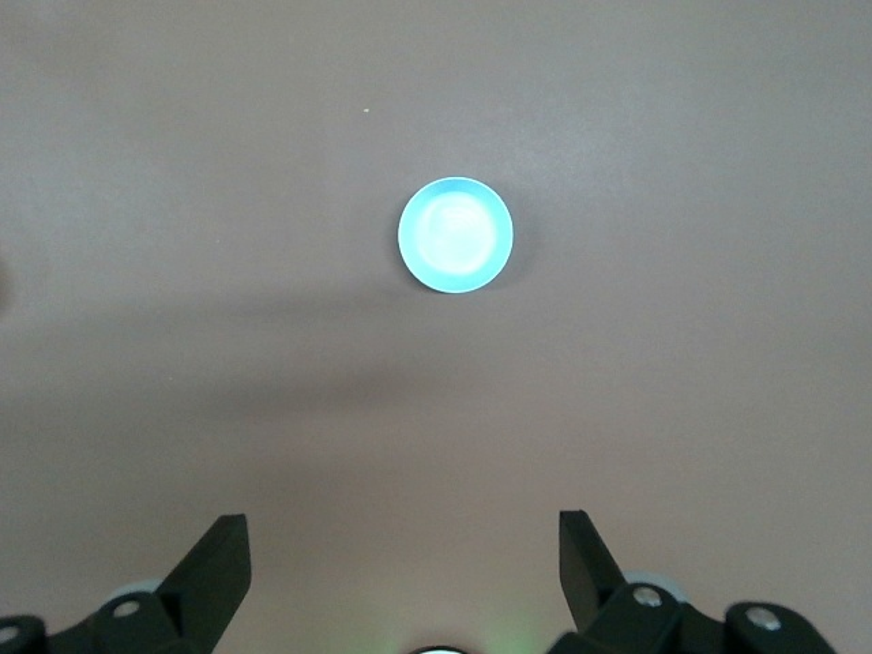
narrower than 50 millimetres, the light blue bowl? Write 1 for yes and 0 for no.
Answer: 0
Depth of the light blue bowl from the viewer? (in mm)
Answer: Approximately 582 millimetres
